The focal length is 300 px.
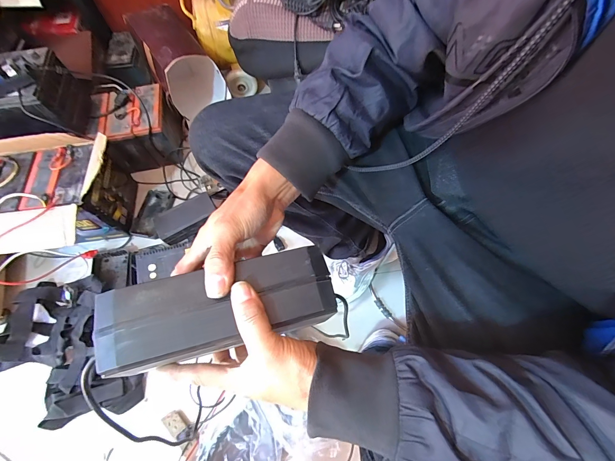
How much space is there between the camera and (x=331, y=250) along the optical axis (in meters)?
0.653

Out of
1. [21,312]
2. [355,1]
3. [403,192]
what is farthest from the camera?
[21,312]

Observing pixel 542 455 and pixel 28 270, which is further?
pixel 28 270

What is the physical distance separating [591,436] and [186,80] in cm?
131.5

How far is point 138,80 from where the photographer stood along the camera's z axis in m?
1.042

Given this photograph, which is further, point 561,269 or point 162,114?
point 162,114

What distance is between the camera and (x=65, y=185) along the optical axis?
0.724 metres

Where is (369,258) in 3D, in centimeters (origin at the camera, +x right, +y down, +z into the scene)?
(14.1, 6.4, 68.1)

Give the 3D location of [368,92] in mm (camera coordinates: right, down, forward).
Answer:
(65, -145, 316)

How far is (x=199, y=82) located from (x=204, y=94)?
4.8cm

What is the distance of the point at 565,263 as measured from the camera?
24.9 centimetres

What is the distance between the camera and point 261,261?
0.292 metres

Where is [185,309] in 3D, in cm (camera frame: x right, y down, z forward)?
(-10.7, 7.0, 26.4)

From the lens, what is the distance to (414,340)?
339 millimetres

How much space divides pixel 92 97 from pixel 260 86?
511 millimetres

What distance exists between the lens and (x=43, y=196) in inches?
27.67

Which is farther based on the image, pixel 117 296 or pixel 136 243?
pixel 136 243

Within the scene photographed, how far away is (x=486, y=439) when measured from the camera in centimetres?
21.1

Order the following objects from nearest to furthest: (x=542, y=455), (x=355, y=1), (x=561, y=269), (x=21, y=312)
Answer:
(x=542, y=455), (x=561, y=269), (x=355, y=1), (x=21, y=312)

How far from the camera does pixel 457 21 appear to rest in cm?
20.8

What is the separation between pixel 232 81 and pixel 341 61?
80.2cm

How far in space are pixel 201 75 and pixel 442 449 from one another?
1310 mm

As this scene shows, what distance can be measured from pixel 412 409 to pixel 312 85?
1.032 ft
